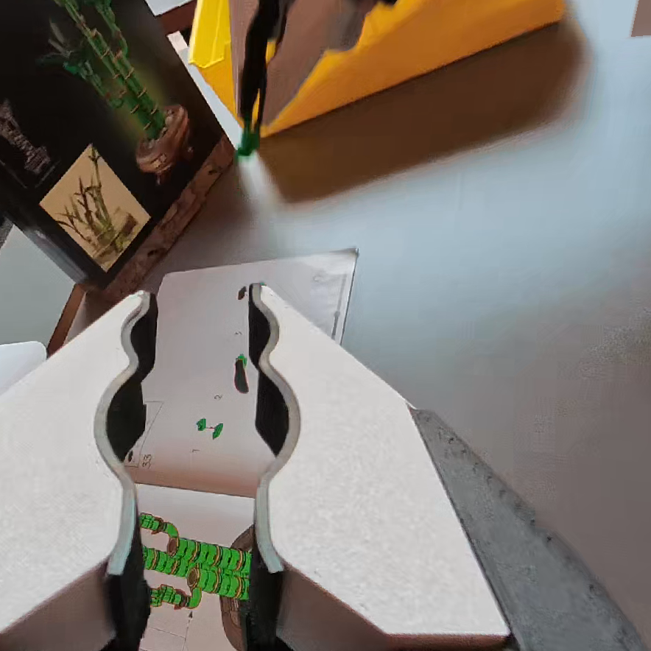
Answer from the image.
Operator: distance from camera to the black Lego box located at (51, 100)?
A. 410 mm
B. 193 mm
Robot: A
Operator: Which would the camera see as farther away: pixel (289, 220) or pixel (631, 236)?
A. pixel (631, 236)
B. pixel (289, 220)
Robot: B
Operator: Of pixel (133, 437) and pixel (573, 426), which has the smaller depth?
A. pixel (133, 437)
B. pixel (573, 426)
Robot: A
